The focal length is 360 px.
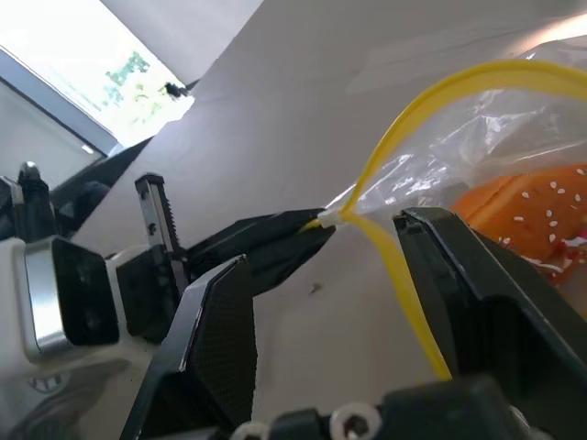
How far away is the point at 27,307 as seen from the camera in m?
0.123

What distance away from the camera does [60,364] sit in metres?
0.127

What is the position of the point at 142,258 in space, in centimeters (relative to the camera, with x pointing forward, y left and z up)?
(17.6, 7.2, -1.9)

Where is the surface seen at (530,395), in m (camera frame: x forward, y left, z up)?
(0.063, -0.042, -0.031)

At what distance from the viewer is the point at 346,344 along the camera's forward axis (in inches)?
7.58

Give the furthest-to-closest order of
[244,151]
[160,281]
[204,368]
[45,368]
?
[244,151] > [160,281] > [45,368] > [204,368]

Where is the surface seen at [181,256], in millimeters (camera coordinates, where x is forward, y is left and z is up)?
(188, 56, -19)

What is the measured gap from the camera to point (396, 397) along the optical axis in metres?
0.057

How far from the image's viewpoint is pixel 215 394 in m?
0.066

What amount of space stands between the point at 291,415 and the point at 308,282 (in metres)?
0.149

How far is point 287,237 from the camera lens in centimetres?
19.6

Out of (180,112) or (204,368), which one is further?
(180,112)

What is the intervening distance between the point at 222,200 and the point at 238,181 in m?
0.026

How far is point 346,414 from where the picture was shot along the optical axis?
56 millimetres

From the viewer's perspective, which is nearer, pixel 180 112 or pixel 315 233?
pixel 315 233

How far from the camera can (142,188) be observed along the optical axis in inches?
8.05

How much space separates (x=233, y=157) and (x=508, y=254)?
0.365 metres

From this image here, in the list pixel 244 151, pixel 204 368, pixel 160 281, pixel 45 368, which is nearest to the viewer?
pixel 204 368

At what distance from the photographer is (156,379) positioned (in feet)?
0.204

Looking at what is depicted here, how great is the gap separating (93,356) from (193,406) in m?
0.091

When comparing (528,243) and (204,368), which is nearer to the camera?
(204,368)

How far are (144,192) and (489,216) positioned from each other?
0.179 meters

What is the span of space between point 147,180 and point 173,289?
6.9 cm
